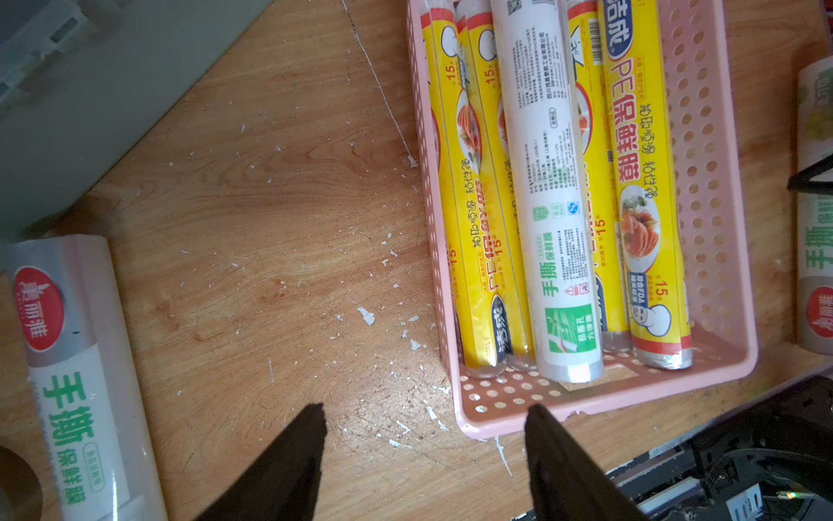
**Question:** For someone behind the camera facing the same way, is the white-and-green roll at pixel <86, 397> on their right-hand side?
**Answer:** No.

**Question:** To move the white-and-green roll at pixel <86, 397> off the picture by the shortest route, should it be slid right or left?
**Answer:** Left.

